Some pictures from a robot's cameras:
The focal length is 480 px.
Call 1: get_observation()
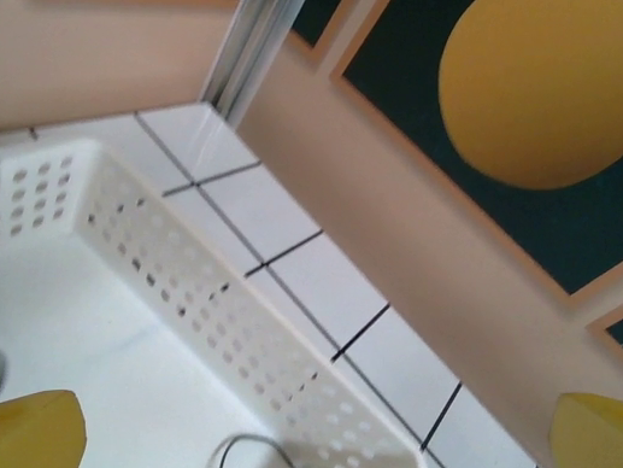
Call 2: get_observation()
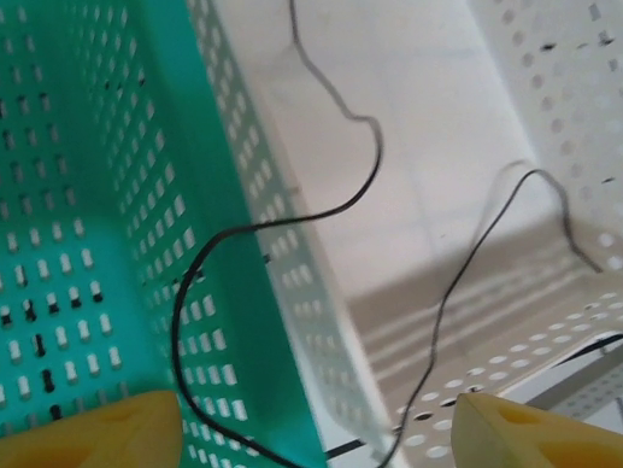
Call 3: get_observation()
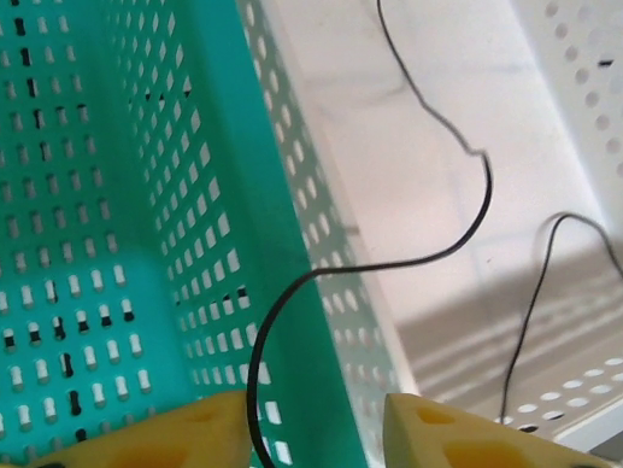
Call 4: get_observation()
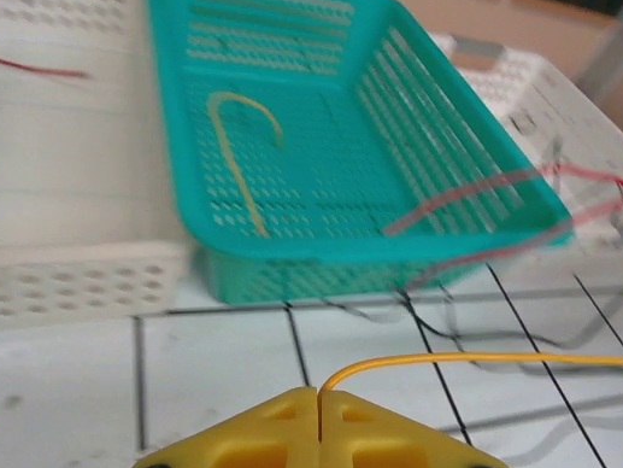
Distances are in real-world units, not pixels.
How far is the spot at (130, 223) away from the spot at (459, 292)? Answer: 0.264 metres
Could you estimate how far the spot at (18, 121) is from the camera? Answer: 0.368 metres
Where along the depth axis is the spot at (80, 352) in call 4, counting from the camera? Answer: 0.269 metres
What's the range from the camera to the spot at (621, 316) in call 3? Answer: 0.272 metres
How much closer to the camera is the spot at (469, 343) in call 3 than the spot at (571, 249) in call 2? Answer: 0.057 metres
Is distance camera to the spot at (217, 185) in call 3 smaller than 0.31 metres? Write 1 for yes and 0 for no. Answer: 1
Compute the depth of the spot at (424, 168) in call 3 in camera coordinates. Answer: 0.257 metres
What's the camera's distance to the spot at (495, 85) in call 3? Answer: 0.284 metres
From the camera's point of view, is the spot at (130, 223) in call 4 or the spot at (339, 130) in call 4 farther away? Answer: the spot at (339, 130) in call 4
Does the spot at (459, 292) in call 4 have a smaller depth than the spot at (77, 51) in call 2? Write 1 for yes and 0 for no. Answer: 0
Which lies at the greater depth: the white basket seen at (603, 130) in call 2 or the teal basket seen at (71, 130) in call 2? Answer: the white basket
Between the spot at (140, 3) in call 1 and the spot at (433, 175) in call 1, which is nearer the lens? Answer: the spot at (140, 3) in call 1
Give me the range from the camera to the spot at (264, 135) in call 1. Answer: 0.564 metres
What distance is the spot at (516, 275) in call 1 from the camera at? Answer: 0.458 metres
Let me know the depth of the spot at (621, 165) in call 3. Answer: 0.272 metres
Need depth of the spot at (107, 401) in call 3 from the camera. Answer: 0.189 metres
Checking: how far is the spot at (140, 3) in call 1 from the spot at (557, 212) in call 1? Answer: 0.400 metres
